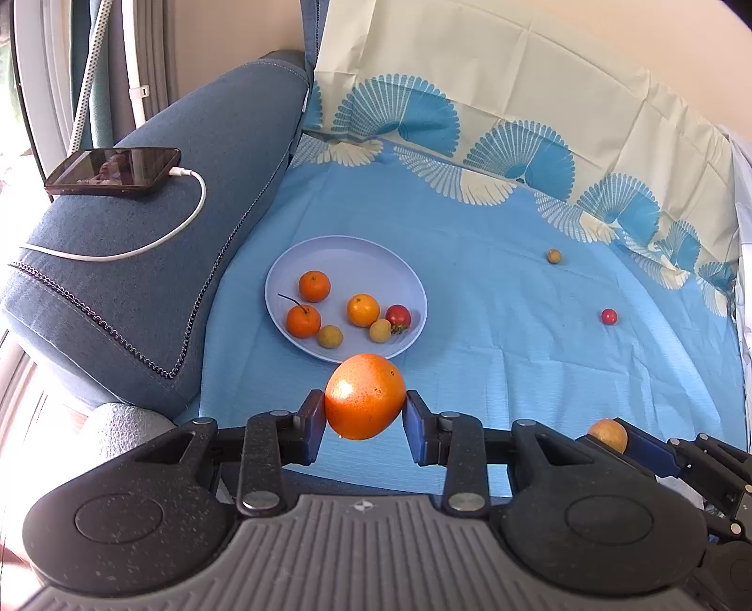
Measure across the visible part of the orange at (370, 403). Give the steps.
Actual size ≈ 3.0 cm
Opposite edges: (333, 372), (392, 421)
Apparent size = √((392 − 333)² + (421 − 372)²) = 77 px
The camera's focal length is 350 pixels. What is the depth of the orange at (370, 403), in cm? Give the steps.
Distance from the camera = focal length × actual size ÷ apparent size = 350 × 3.0 ÷ 77 = 13.6 cm
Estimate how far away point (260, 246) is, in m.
0.450
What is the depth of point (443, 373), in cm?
41.0
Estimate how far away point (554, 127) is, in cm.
60.1
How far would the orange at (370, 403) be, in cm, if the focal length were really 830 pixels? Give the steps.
Distance from the camera = focal length × actual size ÷ apparent size = 830 × 3.0 ÷ 77 = 32.3 cm
